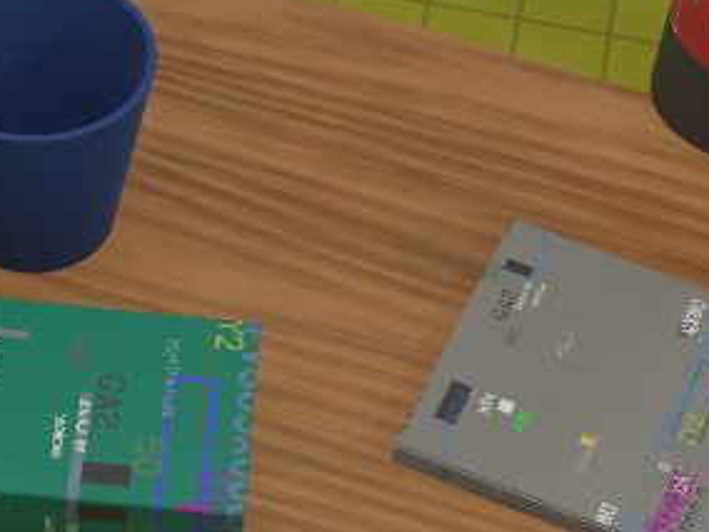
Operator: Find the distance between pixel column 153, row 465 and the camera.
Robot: 0.779 m
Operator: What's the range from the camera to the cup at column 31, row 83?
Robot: 0.894 m
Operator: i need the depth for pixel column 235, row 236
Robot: 0.901 m
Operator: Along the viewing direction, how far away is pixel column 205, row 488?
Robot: 0.775 m
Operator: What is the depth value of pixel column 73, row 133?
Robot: 0.812 m
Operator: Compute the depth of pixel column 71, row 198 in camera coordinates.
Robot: 0.843 m
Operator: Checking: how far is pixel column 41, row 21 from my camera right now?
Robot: 0.877 m
